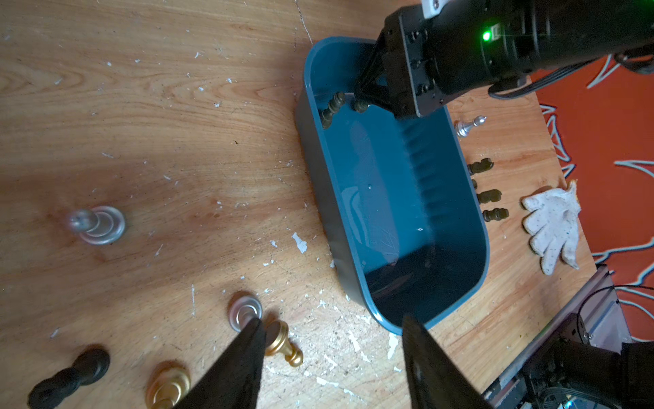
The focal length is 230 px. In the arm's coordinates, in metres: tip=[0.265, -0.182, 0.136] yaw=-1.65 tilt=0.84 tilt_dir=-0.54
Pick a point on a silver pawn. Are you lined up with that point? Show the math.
Silver pawn: at (98, 225)
Spot straight below the gripper: (269, 293)
Error right in the image ~ -0.115 m
Error up in the image ~ 0.046 m
Image right, in the arm's axes = (cos(yaw), sin(yaw)) = (cos(-1.65), sin(-1.65)) = (-0.079, -0.997)
Image up, in the arm's axes = (-sin(yaw), cos(yaw)) = (0.997, -0.079)
Move = error right * image right + error up * image up = -0.115 * (-0.079, -0.997) + 0.046 * (0.997, -0.079) = (0.055, 0.111) m
New position = tip + move = (0.265, -0.182) + (0.055, 0.111) = (0.320, -0.071) m
Length of the move = sqrt(0.055**2 + 0.111**2) = 0.124 m
Lined up (within 0.02 m)? 0.124 >= 0.02, so no
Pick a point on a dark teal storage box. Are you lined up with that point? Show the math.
Dark teal storage box: at (396, 198)
Spot straight below the gripper: (269, 293)
Error right in the image ~ 0.145 m
Error up in the image ~ 0.096 m
Image right, in the arm's axes = (cos(yaw), sin(yaw)) = (cos(-1.65), sin(-1.65)) = (-0.079, -0.997)
Image up, in the arm's axes = (-sin(yaw), cos(yaw)) = (0.997, -0.079)
Move = error right * image right + error up * image up = 0.145 * (-0.079, -0.997) + 0.096 * (0.997, -0.079) = (0.084, -0.152) m
New position = tip + move = (0.265, -0.182) + (0.084, -0.152) = (0.349, -0.334) m
Length of the move = sqrt(0.084**2 + (-0.152)**2) = 0.174 m
Lined up (within 0.02 m)? 0.174 >= 0.02, so no
